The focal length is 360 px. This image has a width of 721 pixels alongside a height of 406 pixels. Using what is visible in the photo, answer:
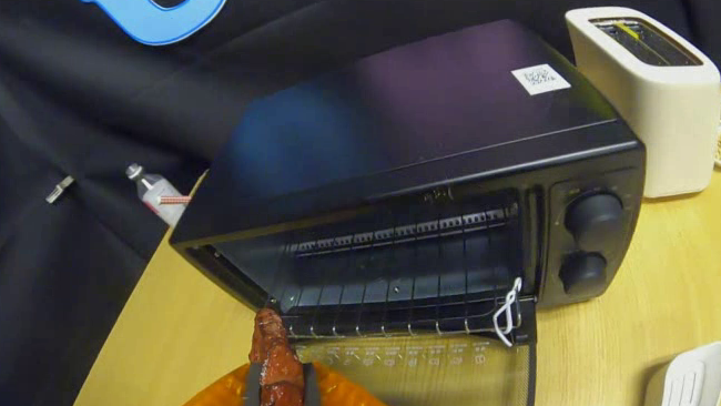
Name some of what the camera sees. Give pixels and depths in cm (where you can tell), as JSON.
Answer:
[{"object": "wire rack", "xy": [400, 272]}, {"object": "white slot toaster", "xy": [650, 95]}, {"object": "small bottle", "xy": [156, 195], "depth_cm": 55.1}, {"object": "black toaster oven", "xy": [434, 172], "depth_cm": 19.2}, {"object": "wooden table", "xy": [667, 327]}]

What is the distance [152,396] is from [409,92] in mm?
530

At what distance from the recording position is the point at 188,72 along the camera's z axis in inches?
27.30

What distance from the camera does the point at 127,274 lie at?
946 mm

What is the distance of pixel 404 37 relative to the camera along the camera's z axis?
62.7 cm

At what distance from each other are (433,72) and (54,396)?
126.3 cm

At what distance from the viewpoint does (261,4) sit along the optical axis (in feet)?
1.93

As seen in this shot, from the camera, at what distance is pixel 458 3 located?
0.56 m

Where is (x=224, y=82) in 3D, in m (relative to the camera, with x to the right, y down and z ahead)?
(-0.284, -0.308, 0.717)

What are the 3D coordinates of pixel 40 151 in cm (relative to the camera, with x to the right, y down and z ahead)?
(-90.9, -19.4, 74.4)

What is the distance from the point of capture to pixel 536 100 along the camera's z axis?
199 millimetres

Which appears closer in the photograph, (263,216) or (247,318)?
(263,216)

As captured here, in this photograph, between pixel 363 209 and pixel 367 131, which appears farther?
pixel 367 131

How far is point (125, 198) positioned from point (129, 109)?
32.1 centimetres

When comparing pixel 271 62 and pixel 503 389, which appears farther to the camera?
pixel 271 62

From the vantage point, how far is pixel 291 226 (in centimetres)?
21.8

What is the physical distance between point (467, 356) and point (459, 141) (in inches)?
8.13

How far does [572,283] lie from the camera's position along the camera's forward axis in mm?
218
